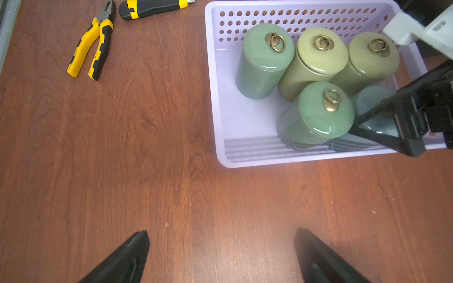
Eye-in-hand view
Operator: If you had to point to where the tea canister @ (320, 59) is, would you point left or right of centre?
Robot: Right.
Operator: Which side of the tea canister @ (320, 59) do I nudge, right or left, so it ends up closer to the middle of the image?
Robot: Right.
